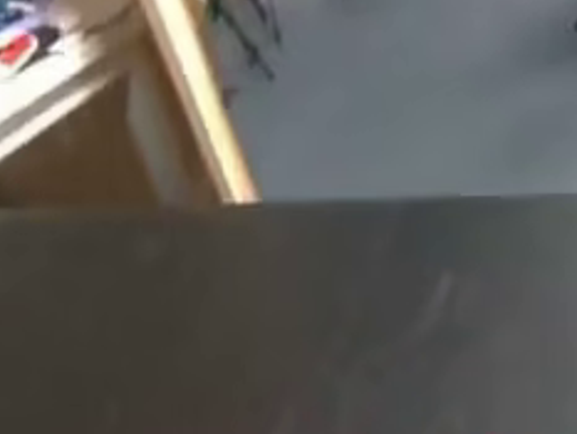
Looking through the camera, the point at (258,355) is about 44 cm away.
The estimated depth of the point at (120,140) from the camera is 133 cm.
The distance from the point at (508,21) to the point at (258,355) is 315 cm.
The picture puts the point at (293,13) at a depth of 412 cm.
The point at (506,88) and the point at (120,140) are 176 cm apart.
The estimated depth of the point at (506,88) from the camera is 275 cm.
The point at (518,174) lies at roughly 220 cm from the camera.
